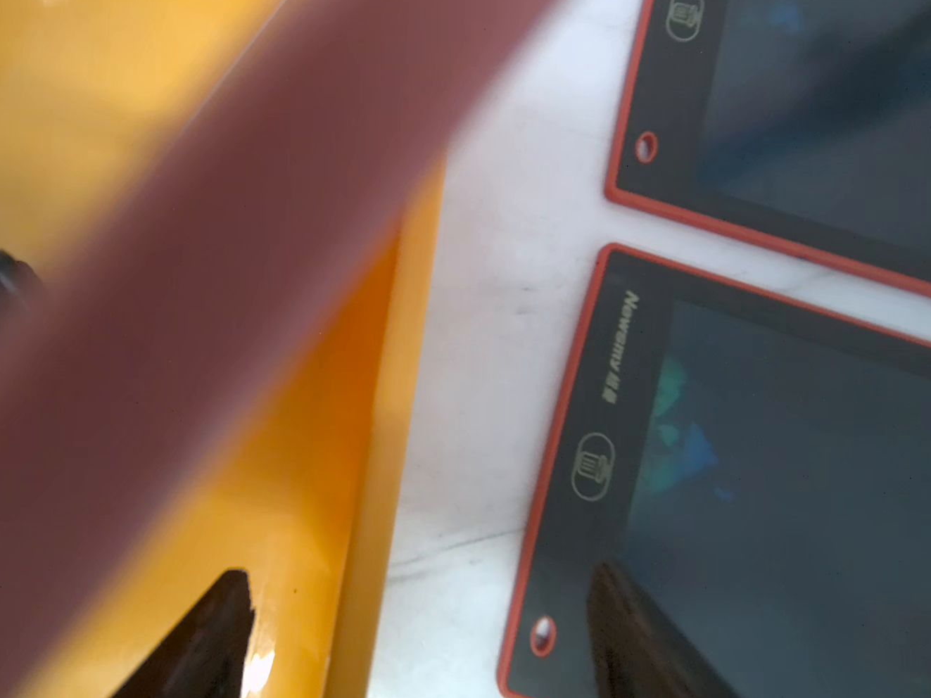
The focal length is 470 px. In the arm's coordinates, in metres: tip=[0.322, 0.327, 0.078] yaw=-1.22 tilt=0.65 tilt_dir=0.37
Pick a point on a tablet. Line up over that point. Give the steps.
Tablet: at (841, 490)
Spot straight below the gripper: (415, 537)
Gap right in the picture ≈ 0.141 m
Gap up in the picture ≈ 0.015 m
Picture right, in the arm's axes = (cos(yaw), sin(yaw)) = (cos(-1.22), sin(-1.22)) = (0.344, -0.939)
Picture up, in the arm's axes = (-sin(yaw), cos(yaw)) = (0.939, 0.344)
Move = gap right · picture right + gap up · picture up = 0.141 · (0.344, -0.939) + 0.015 · (0.939, 0.344) = (0.063, -0.127) m
New position = tip + move = (0.322, 0.327) + (0.063, -0.127) = (0.385, 0.200) m
Distance to move = √(0.063² + (-0.127)²) = 0.142 m
Lined up already (within 0.02 m)? 0.142 ≥ 0.02, so no
